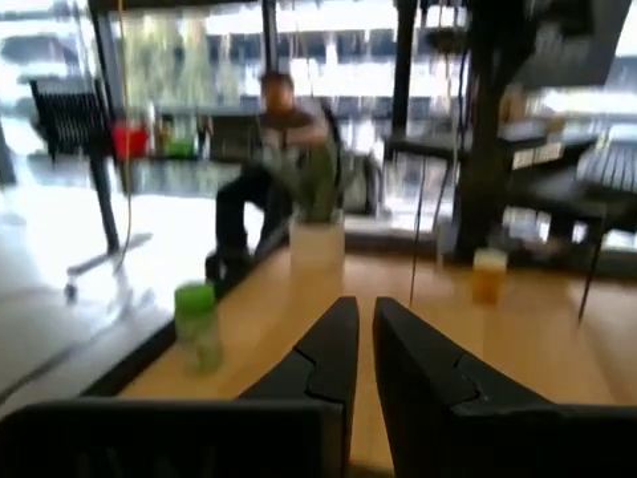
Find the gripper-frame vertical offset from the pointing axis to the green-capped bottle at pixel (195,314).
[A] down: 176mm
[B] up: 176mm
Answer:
A
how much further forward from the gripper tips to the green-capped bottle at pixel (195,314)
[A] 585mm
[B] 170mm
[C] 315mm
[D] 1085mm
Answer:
C
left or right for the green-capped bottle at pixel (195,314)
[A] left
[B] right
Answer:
A
